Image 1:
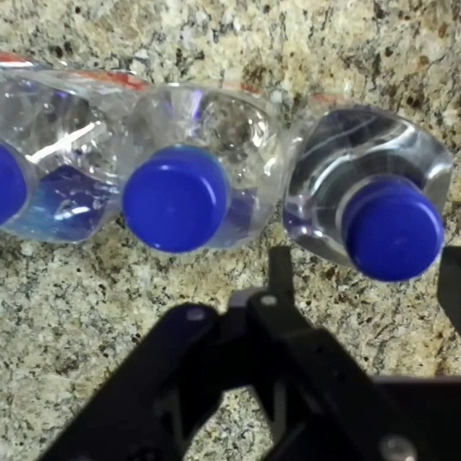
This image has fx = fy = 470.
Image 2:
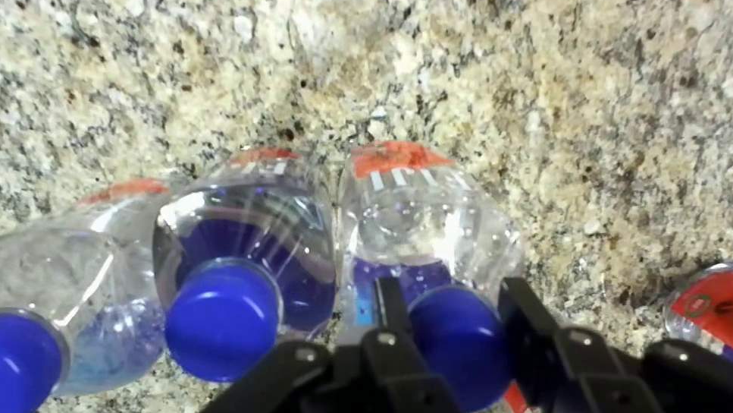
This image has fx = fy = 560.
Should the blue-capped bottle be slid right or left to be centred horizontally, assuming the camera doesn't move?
right

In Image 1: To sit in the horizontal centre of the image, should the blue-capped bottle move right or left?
left

